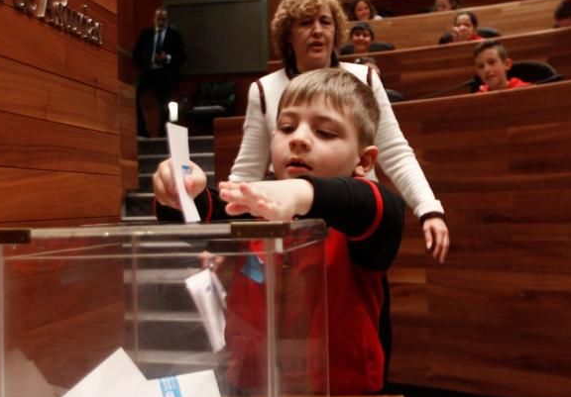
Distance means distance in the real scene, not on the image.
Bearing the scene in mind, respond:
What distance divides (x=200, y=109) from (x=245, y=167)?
194 inches

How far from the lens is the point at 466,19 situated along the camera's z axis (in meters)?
3.86

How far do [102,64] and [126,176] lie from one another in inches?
110

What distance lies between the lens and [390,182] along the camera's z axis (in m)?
2.11

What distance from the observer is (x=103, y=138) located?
46.4 inches

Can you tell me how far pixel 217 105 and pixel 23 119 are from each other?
17.7 ft

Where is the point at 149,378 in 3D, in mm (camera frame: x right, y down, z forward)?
(-80, 106, 433)

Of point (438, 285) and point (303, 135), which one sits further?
point (438, 285)

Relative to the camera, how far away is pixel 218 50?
693cm

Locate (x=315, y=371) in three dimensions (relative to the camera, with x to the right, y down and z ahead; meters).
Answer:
(0.02, 0.12, 0.51)

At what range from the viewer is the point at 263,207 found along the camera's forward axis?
489 mm

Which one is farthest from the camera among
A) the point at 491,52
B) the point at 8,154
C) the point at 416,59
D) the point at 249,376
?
the point at 416,59

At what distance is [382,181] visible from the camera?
2.06 metres

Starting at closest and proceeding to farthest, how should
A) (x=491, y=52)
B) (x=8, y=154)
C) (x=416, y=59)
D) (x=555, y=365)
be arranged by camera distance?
(x=8, y=154), (x=555, y=365), (x=491, y=52), (x=416, y=59)

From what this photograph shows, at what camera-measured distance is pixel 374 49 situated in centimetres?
417

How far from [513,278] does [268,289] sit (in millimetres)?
1616

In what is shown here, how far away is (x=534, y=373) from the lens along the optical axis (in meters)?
1.82

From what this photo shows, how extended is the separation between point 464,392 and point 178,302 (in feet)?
5.95

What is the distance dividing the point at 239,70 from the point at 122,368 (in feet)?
21.9

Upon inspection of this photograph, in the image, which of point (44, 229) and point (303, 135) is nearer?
point (44, 229)

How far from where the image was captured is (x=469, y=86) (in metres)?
3.19

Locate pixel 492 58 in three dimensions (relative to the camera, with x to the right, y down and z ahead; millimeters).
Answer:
(799, -539, 2648)

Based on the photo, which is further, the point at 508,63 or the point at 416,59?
the point at 416,59
